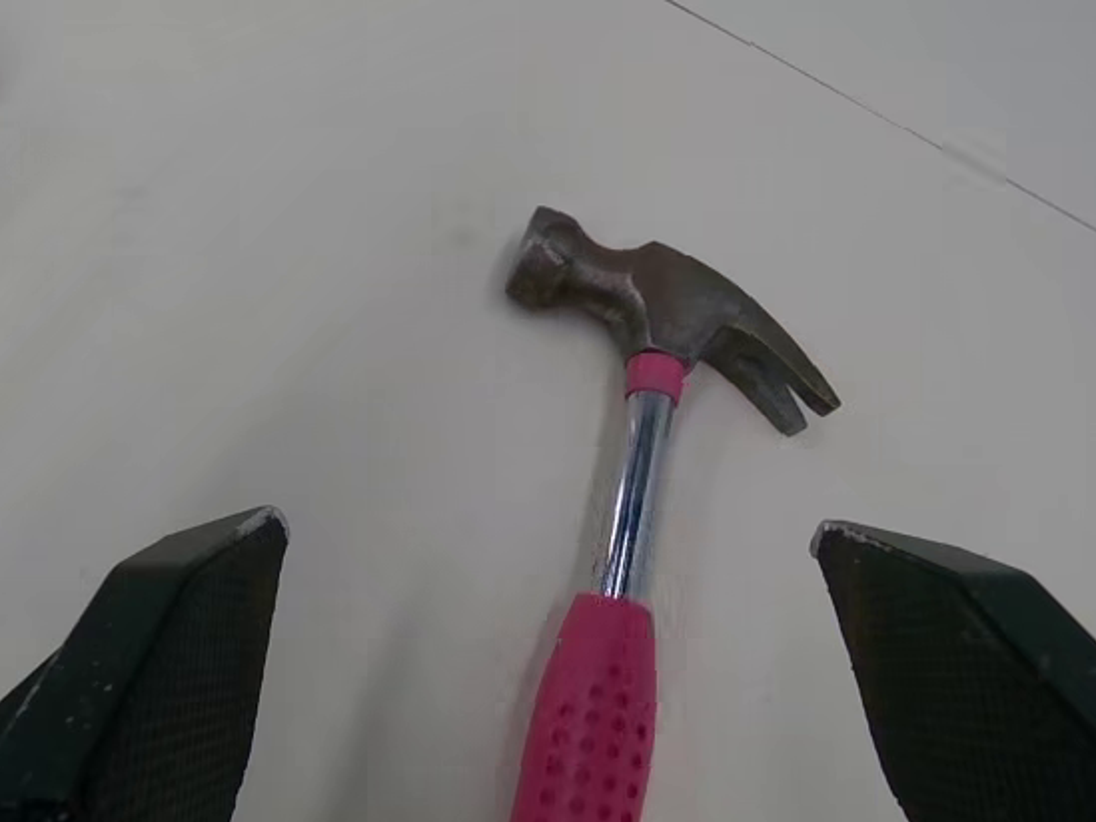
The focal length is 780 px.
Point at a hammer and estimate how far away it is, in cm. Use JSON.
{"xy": [675, 314], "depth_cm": 16.6}
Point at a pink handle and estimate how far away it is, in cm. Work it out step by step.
Pixel: (585, 757)
Opposite edges: (521, 772), (643, 794)
Span in pixels = √((643 − 521)² + (794 − 772)²) = 124 px
Real span ≈ 2.1 cm
Depth = focal length × real span / span in pixels = 780 × 2.1 / 124 = 13.2 cm
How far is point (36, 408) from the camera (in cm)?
14.0
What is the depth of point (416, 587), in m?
0.146
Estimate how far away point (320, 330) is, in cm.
15.9
